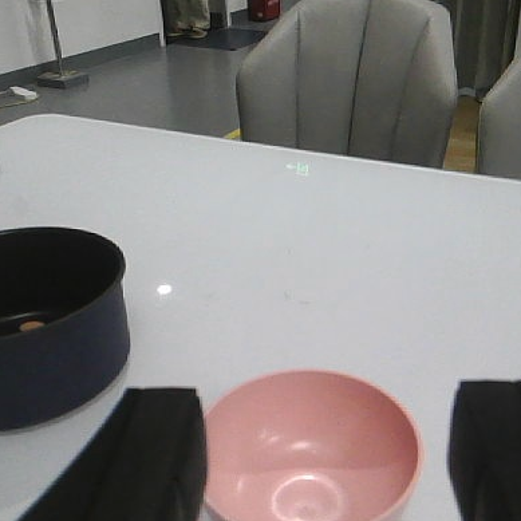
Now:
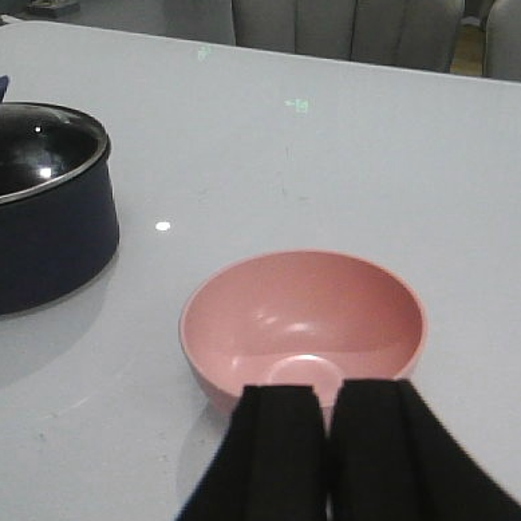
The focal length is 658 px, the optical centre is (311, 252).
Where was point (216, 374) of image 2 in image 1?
[222, 498]
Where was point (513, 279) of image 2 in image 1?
hidden
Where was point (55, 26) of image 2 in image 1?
[66, 119]
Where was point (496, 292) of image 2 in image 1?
hidden
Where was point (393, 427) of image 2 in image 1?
on the gripper
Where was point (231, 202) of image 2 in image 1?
[236, 307]
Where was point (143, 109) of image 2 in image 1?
[153, 207]
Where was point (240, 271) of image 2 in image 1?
[245, 392]
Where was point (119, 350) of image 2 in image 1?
hidden
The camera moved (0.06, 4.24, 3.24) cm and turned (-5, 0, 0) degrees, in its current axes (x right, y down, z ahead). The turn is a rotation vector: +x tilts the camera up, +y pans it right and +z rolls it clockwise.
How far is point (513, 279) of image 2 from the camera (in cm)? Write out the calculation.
Same point in image 1: hidden, so can't triangulate
Depth ≈ 49.5 cm
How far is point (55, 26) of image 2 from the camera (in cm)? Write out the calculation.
Same point in image 1: (66, 119)
Lens distortion: small
Without the rotation = (66, 119) rotated by (5, 0, 0) degrees = (61, 58)
Disparity in y = 58 - 26 = 32 px
Pixels from centre = 58 - 252 = -194 px
Depth = (focal length × move down - pixels from centre × move ahead) / disparity = (658 × 4.24 - (-194) × 3.24) / 32 = (2789.92 - (-628.56)) / 32 = 3418.48 / 32 = 106.8 cm
